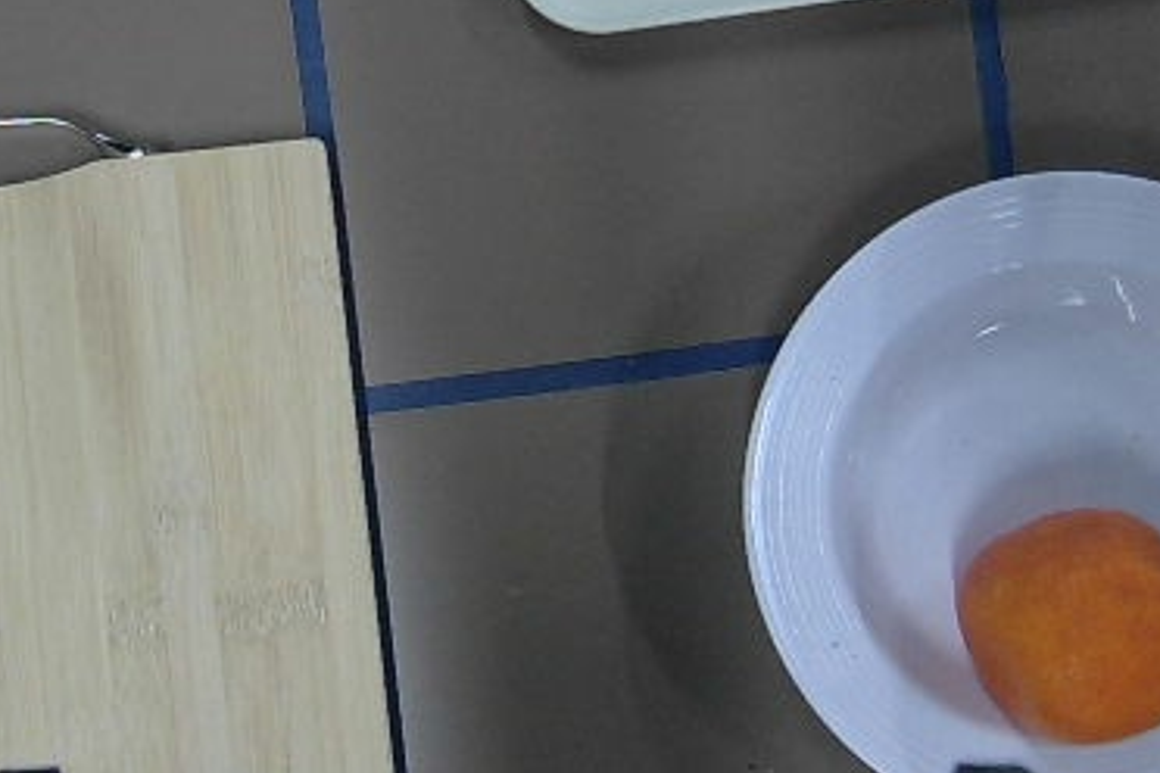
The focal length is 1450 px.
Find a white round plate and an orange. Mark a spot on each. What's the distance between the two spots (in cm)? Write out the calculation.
White round plate: at (1064, 341), depth ≈ 50.3 cm
Orange: at (1092, 624), depth ≈ 44.7 cm
Gap in the image plane ≈ 8.7 cm
Depth gap = 50.3 − 44.7 = 5.6 cm
Distance = √(gap in the image plane² + depth gap²) = √(8.7² + 5.6²) = 10.3 cm
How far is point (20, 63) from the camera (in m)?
0.517
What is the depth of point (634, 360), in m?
0.515
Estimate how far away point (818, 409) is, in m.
0.484
